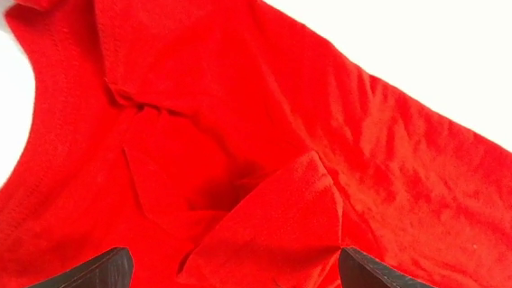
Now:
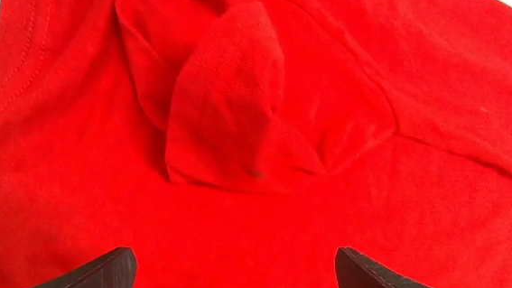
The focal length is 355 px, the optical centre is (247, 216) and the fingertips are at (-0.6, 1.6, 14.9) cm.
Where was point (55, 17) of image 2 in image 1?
[70, 152]
